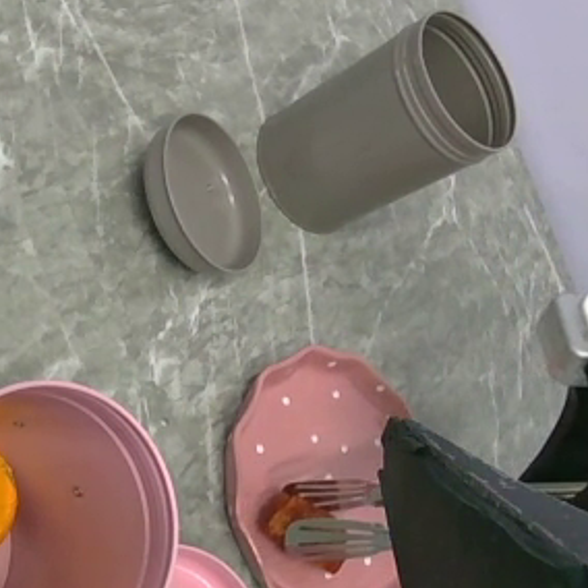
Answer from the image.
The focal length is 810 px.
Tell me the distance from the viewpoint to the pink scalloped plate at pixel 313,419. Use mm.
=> 576
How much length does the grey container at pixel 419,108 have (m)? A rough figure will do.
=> 0.18
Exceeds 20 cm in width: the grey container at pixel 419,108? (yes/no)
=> No
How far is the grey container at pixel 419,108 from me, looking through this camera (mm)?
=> 513
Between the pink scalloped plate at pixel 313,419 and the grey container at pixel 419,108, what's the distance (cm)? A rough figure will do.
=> 22
